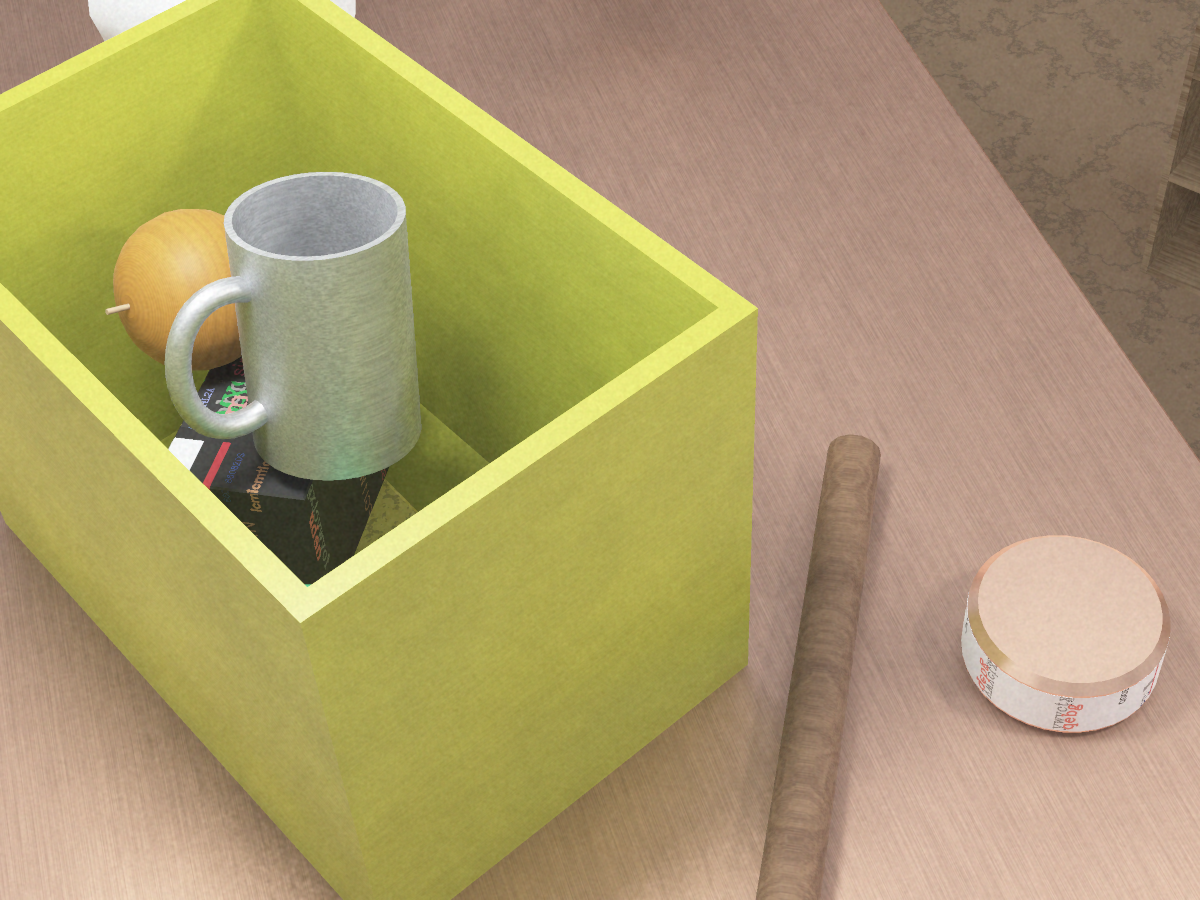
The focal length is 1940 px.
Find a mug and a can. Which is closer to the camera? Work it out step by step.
Mug: pixel (313, 327), depth ≈ 72.8 cm
Can: pixel (1065, 633), depth ≈ 81.3 cm
Comparison: 72.8 < 81.3
Closer: mug
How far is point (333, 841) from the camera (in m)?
0.74
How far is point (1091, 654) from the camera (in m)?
0.81
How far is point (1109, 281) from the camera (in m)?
2.15
